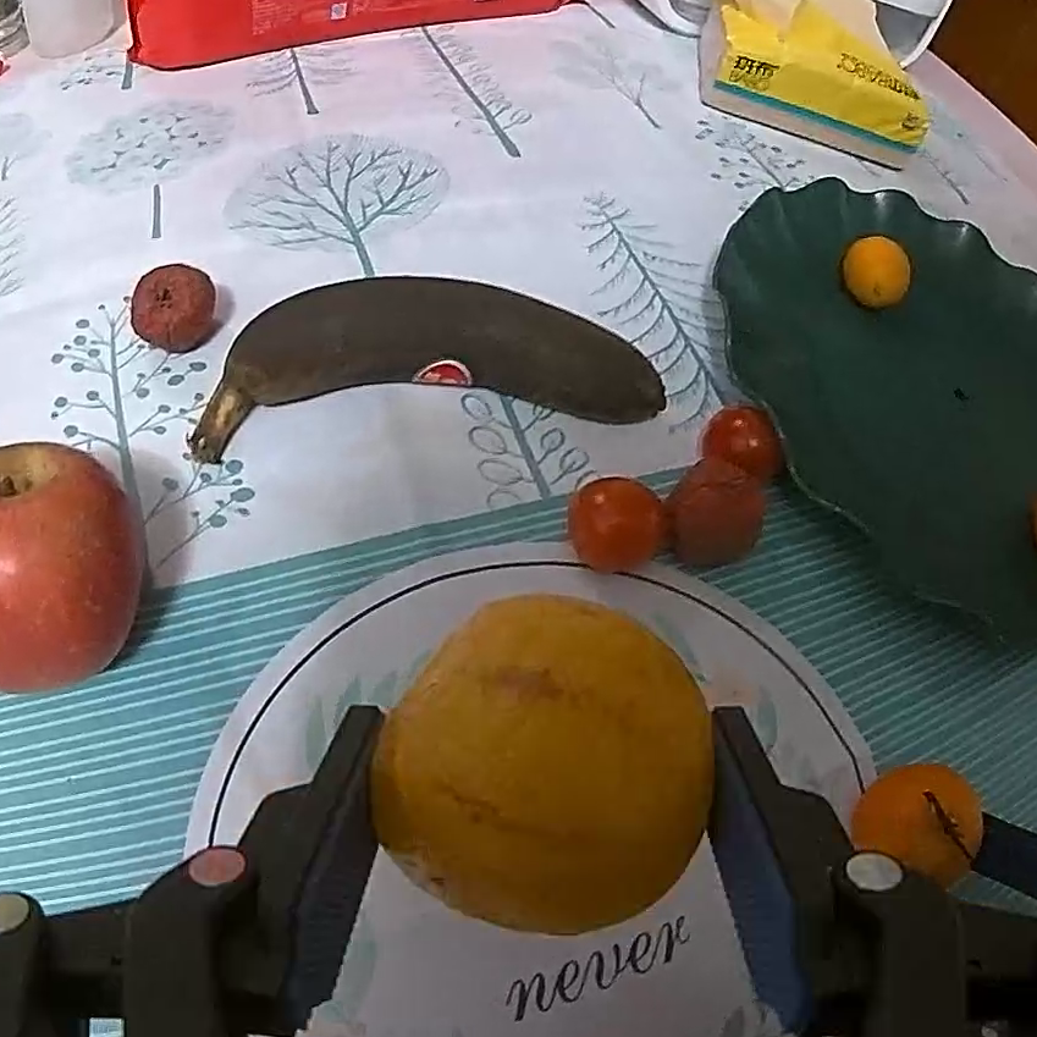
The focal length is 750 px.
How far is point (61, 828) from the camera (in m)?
0.164
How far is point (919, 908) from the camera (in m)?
0.067
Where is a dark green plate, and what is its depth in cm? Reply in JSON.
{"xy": [928, 418], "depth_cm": 27.6}
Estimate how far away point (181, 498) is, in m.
0.216
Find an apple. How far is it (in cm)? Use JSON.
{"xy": [33, 544], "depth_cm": 14.8}
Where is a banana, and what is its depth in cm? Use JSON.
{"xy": [371, 329], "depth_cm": 22.5}
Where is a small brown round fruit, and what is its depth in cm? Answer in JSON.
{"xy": [175, 302], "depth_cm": 22.2}
